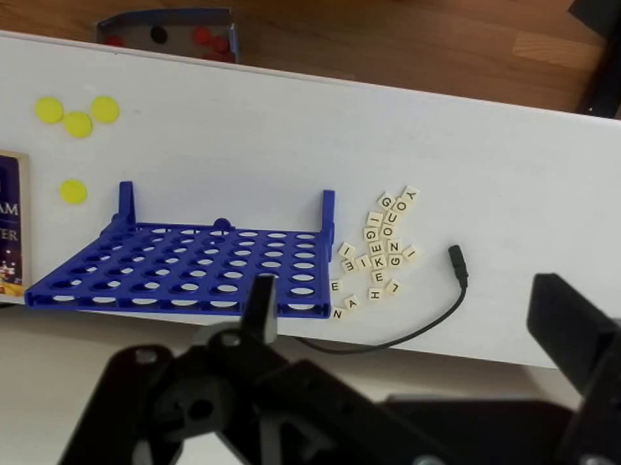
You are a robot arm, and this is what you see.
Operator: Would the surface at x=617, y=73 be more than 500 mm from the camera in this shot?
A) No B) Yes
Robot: B
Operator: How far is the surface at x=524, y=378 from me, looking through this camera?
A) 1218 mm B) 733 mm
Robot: B
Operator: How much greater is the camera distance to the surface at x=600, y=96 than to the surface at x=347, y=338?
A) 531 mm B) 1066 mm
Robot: A
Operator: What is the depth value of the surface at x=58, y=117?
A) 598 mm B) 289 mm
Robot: A
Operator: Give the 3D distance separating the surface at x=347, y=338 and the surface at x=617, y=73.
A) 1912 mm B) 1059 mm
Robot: B
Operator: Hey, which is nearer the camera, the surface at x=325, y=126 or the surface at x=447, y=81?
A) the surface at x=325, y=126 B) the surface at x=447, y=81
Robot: A
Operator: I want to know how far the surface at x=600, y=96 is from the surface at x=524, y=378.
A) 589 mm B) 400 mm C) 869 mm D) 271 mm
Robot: C
